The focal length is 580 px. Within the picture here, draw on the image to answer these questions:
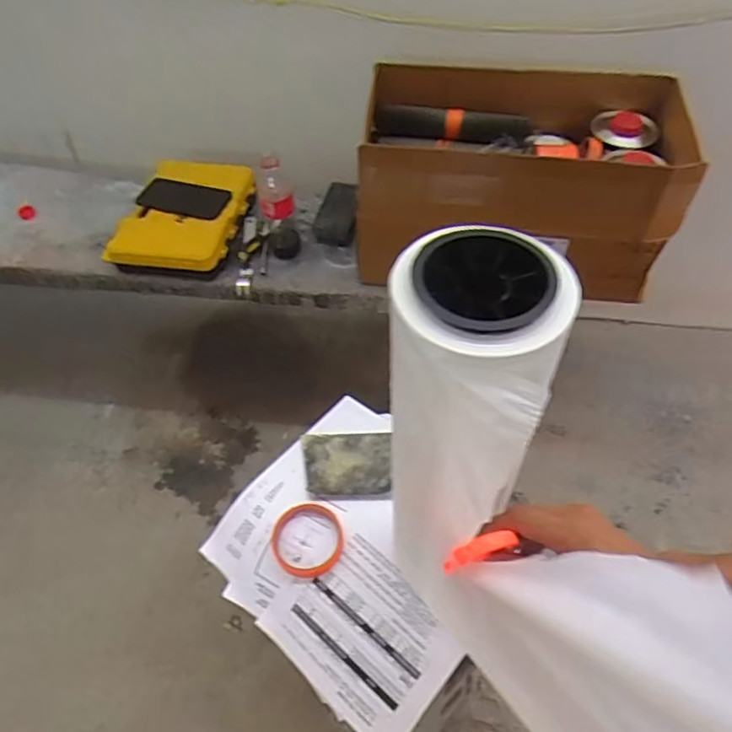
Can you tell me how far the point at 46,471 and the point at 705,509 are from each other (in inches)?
55.02

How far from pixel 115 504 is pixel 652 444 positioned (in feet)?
3.80

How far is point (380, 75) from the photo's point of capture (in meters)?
0.92

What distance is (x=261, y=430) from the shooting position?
1323 millimetres

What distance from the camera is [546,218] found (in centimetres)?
81.6

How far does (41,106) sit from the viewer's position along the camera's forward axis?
1.34 m

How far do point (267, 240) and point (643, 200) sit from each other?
615 millimetres

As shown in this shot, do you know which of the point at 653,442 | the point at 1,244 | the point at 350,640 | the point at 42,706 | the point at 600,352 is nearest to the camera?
the point at 350,640

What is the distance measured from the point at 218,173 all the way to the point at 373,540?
0.75 metres

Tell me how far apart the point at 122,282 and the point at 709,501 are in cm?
122.6

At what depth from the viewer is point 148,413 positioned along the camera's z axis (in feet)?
4.50

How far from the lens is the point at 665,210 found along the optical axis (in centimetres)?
79.0

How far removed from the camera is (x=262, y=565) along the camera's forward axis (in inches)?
28.42

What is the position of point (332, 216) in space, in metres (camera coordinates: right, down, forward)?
(-0.061, -0.275, 1.060)

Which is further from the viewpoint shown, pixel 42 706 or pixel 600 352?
pixel 600 352

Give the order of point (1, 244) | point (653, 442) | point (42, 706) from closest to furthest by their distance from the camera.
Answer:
point (42, 706) → point (1, 244) → point (653, 442)

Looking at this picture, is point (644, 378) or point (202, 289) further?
point (644, 378)

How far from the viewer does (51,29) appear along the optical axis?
3.914ft

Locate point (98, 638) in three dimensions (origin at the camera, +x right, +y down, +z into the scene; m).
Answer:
(-0.486, 0.496, 1.050)

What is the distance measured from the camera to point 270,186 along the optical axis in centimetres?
96.2

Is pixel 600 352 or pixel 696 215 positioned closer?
pixel 696 215

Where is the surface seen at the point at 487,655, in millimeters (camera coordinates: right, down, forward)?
(99, 236, 470)

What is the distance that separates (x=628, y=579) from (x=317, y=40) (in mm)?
1042
